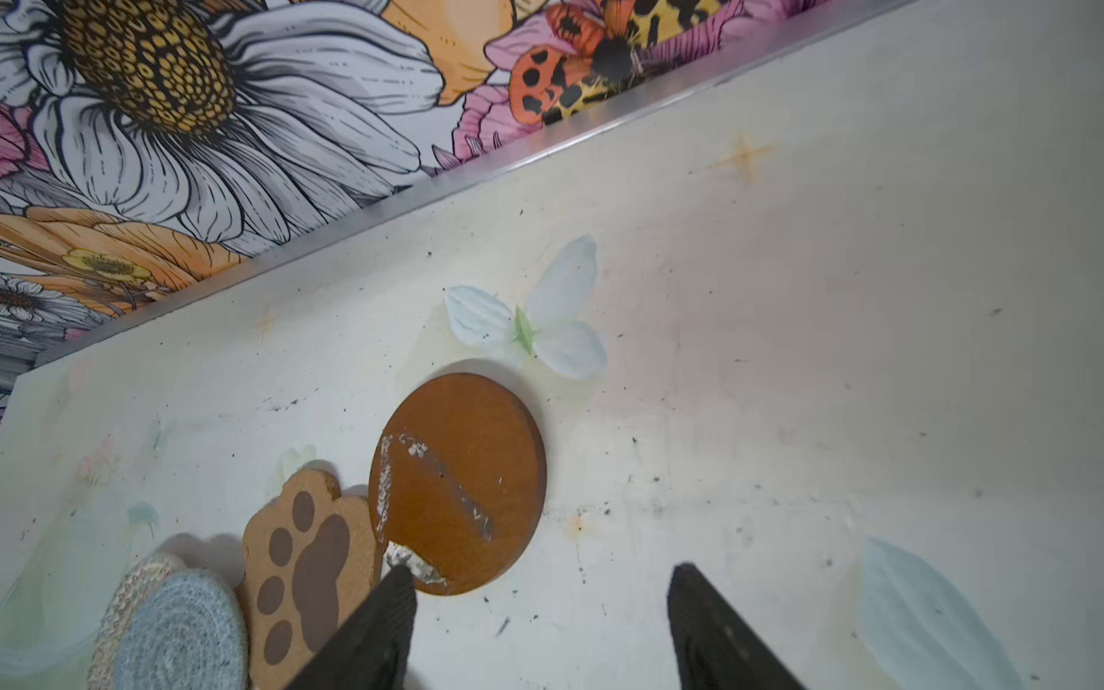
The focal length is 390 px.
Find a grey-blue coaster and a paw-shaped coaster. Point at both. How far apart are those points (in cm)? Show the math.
Grey-blue coaster: pixel (181, 650), depth ~ 24.8 cm
Paw-shaped coaster: pixel (308, 542), depth ~ 24.5 cm
Difference in the image plane ~ 10.7 cm
Depth difference = 24.8 - 24.5 = 0.3 cm
Total distance = sqrt(difference in the image plane**2 + depth difference**2) = sqrt(10.7**2 + 0.3**2) = 10.7 cm
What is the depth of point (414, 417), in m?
0.23
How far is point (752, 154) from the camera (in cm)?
20.3
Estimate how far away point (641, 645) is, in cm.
16.2
